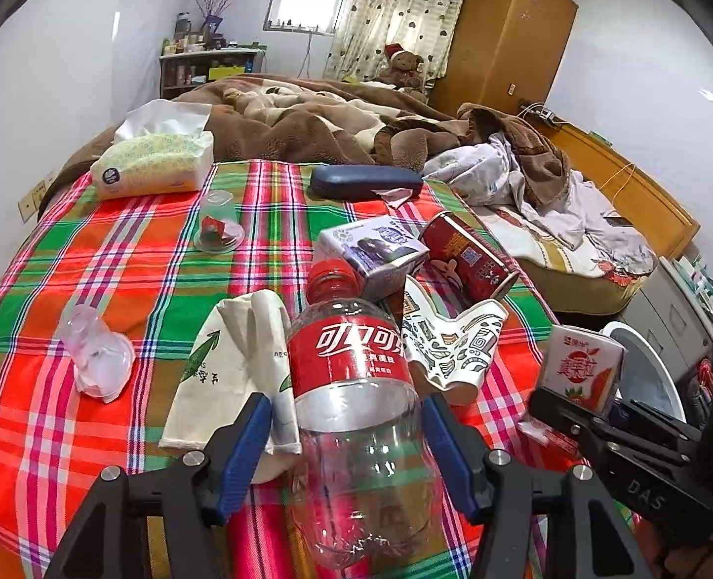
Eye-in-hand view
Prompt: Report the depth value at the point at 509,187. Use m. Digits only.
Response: 0.786

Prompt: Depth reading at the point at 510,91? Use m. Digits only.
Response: 1.560

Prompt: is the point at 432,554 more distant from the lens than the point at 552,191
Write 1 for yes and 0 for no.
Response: 0

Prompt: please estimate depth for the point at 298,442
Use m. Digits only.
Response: 0.096

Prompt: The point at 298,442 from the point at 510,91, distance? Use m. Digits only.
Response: 2.321

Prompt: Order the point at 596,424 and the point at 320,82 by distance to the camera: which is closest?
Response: point at 596,424

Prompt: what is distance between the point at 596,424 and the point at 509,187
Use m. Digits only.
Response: 0.850

